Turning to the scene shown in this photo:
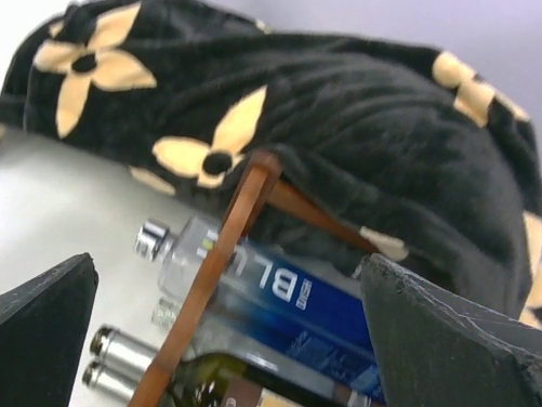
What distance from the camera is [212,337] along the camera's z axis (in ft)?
1.400

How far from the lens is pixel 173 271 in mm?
410

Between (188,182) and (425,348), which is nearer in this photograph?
(425,348)

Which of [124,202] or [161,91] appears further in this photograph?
[124,202]

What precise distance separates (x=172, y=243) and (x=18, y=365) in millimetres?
338

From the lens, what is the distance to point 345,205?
0.379 m

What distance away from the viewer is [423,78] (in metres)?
0.456

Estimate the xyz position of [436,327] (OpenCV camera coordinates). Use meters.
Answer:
(0.033, 0.025, 0.096)

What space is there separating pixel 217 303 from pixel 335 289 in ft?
0.361

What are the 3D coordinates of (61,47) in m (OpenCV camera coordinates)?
(-0.233, -0.173, 0.501)

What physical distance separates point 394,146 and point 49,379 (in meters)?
0.331

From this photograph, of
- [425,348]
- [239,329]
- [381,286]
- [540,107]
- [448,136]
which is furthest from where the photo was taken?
[540,107]

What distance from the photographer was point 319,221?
418 millimetres

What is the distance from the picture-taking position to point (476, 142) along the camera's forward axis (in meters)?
0.398

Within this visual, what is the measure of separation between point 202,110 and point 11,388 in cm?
40.4

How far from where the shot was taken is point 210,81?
0.474 metres

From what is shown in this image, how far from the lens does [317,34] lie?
1.640 ft

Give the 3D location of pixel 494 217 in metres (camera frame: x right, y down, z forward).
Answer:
(0.162, 0.010, 0.353)

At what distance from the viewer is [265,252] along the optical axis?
436 mm

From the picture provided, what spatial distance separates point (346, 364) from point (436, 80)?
0.909 feet

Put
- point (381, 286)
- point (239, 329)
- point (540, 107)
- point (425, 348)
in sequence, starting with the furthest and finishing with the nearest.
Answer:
point (540, 107) → point (239, 329) → point (381, 286) → point (425, 348)

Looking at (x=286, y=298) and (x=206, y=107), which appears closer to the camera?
(x=286, y=298)

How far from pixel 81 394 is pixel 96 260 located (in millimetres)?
166
